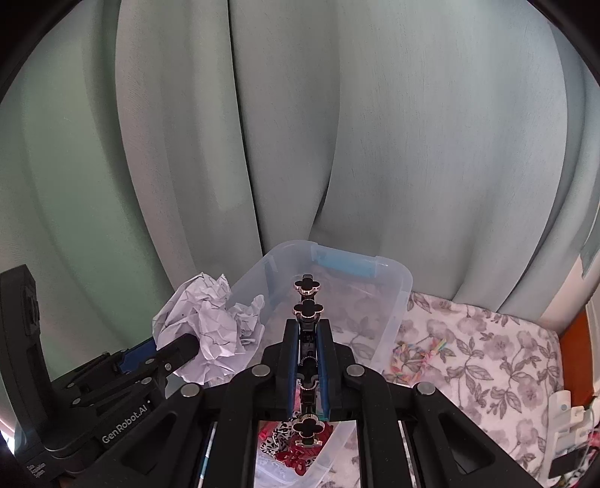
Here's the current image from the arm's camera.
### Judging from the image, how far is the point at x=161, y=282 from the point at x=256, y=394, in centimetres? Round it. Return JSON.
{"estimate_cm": 34}

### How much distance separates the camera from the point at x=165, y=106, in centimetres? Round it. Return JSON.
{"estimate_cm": 19}

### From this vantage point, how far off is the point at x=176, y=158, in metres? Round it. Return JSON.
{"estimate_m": 0.24}

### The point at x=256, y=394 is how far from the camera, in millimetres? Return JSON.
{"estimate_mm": 68}

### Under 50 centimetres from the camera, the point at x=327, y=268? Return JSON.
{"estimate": true}

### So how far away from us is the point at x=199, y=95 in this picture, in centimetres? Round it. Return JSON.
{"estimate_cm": 21}

